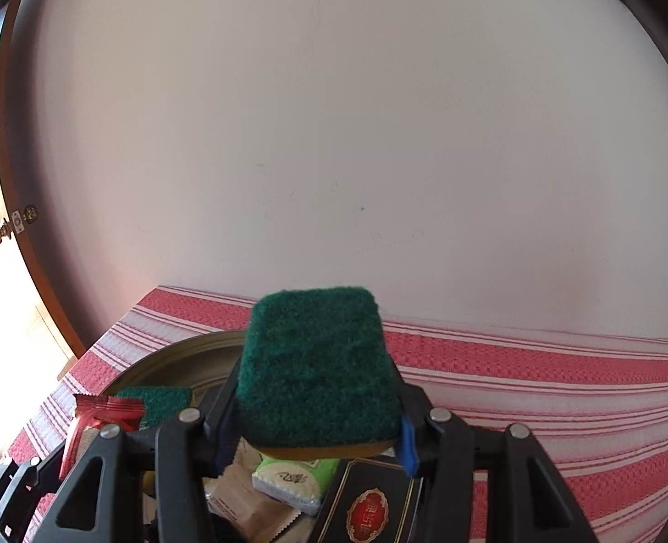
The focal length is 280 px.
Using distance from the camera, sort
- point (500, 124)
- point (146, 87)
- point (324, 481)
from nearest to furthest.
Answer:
point (324, 481) → point (500, 124) → point (146, 87)

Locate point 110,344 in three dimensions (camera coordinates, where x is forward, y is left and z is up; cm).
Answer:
(28.8, 30.7, -9.7)

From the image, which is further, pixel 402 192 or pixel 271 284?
pixel 271 284

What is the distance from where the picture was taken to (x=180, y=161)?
0.957 feet

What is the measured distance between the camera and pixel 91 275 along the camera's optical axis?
0.47m

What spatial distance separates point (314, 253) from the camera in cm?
31.9

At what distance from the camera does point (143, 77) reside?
0.23 meters

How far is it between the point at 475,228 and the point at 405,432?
24.6cm

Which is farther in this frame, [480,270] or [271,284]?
[271,284]

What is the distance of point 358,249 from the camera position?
0.999 feet

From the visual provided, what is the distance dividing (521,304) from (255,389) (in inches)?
12.94

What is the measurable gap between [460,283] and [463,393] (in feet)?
0.40

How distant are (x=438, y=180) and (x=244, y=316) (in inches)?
11.00

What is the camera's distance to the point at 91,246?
16.50 inches

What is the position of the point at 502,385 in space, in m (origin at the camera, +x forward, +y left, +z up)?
(0.236, -0.177, -0.114)

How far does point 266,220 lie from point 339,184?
0.10 metres

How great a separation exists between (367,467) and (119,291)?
0.58 m

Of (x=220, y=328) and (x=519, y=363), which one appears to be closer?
(x=519, y=363)

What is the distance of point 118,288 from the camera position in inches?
18.05

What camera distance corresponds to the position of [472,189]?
0.792ft

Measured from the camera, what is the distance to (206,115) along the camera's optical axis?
0.26 metres

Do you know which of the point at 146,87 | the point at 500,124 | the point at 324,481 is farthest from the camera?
the point at 146,87

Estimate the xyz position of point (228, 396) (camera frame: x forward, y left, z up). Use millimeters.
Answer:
(75, 32, -38)
